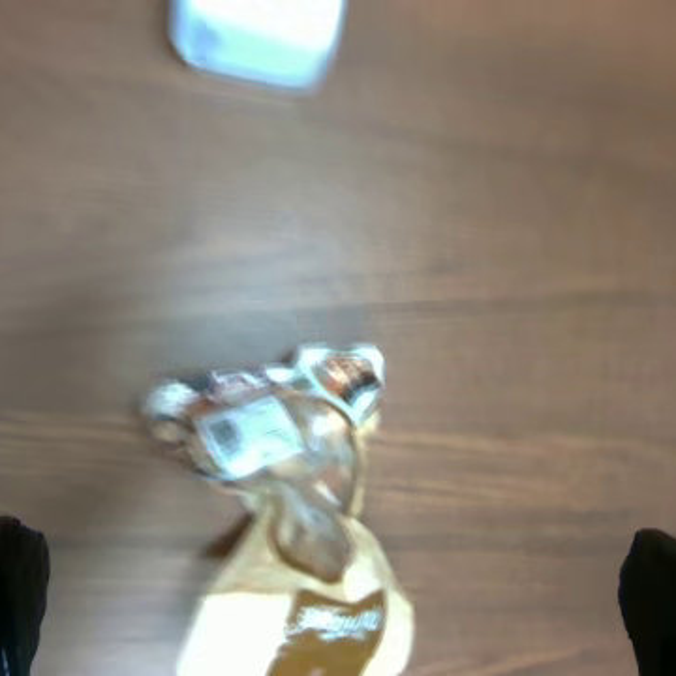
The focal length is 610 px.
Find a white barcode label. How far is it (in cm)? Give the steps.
Location: (248, 432)
Edges: (208, 454), (290, 417)
Size in pixels = √((290 - 208)² + (454 - 417)²) = 90 px
True size ≈ 5.5 cm
Depth = focal length · true size / size in pixels = 610 · 5.5 / 90 = 37.3 cm
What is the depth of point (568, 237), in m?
0.471
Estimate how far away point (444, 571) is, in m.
0.440
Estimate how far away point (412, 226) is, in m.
0.435
